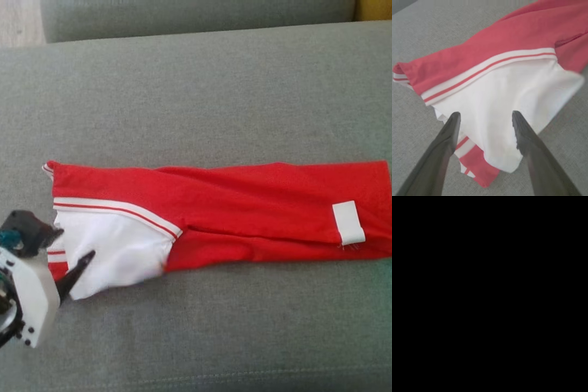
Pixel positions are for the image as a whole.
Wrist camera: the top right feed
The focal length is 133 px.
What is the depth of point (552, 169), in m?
0.061
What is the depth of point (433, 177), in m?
0.059
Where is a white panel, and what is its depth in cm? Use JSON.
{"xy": [502, 89], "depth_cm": 14.4}
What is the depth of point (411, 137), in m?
0.163
